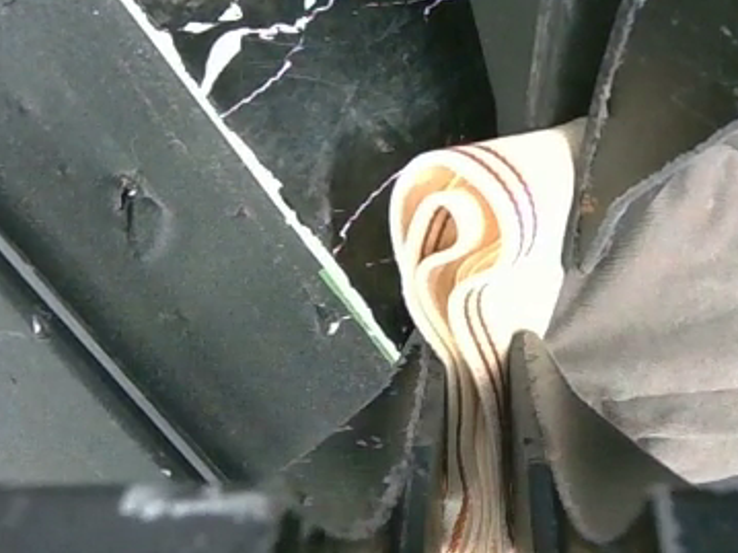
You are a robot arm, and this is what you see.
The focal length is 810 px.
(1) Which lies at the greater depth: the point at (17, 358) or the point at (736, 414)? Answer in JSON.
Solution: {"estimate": "point at (736, 414)"}
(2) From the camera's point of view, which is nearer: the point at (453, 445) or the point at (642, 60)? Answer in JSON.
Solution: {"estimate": "point at (642, 60)"}
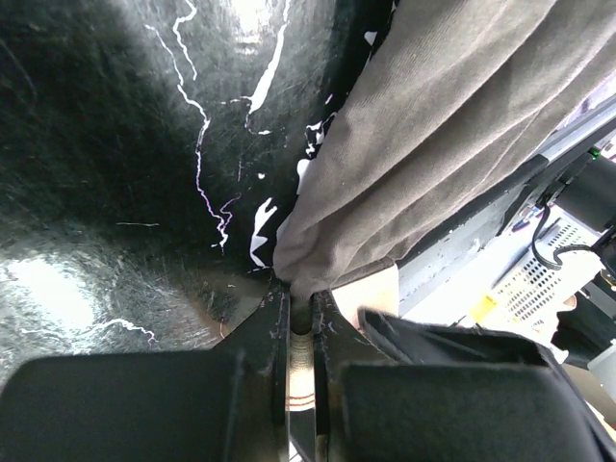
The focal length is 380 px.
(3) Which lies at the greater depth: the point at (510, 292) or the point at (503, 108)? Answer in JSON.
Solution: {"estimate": "point at (510, 292)"}
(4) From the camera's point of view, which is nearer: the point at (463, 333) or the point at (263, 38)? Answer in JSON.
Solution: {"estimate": "point at (263, 38)"}
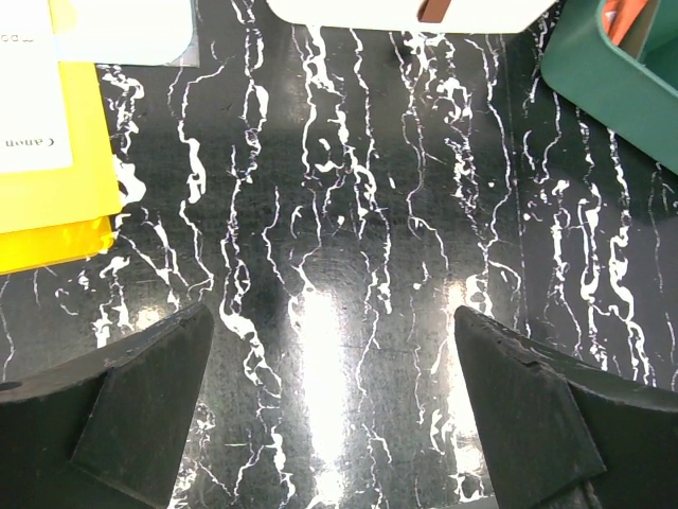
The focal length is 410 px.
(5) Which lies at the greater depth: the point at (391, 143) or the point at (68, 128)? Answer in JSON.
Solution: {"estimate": "point at (391, 143)"}
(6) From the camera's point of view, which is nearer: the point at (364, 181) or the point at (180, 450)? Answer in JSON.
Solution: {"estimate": "point at (180, 450)"}
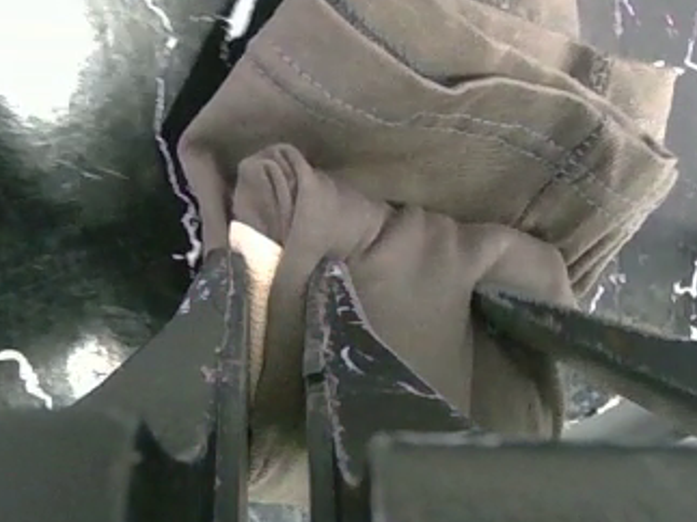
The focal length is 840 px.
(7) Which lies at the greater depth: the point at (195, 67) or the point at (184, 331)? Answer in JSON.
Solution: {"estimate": "point at (195, 67)"}
